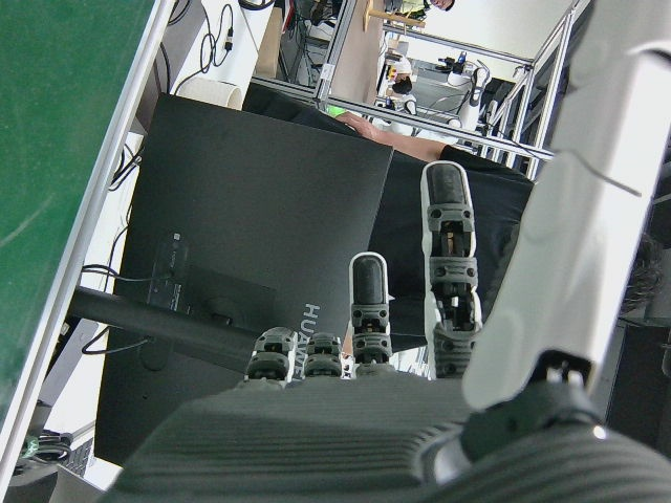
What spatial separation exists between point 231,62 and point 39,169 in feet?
3.168

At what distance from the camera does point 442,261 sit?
0.598 feet

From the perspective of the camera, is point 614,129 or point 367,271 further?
point 367,271

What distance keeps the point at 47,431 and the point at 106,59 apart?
2.258 ft

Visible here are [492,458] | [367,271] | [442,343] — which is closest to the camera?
[492,458]

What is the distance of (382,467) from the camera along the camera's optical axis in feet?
0.228

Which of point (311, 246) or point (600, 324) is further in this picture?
point (311, 246)

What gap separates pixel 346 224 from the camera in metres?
0.606

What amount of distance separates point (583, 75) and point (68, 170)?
22.1cm

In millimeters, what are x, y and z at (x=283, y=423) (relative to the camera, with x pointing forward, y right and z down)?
(80, -9, 28)

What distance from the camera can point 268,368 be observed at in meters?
0.190

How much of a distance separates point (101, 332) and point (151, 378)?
9.9cm

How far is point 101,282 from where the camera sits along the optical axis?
76.9 centimetres

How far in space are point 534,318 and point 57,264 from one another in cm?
23.4

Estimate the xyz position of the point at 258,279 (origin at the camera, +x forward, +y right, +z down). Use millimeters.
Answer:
(626, -101, 32)

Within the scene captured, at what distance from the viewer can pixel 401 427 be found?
7.8cm

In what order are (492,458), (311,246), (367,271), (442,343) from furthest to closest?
(311,246) > (367,271) > (442,343) > (492,458)

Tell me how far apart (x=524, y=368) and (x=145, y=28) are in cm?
26.2

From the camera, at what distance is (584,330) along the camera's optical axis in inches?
2.70

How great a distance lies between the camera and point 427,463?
0.069m

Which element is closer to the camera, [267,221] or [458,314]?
[458,314]

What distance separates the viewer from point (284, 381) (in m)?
0.162

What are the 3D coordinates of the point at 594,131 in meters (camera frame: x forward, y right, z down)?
(0.072, 0.038, -0.018)
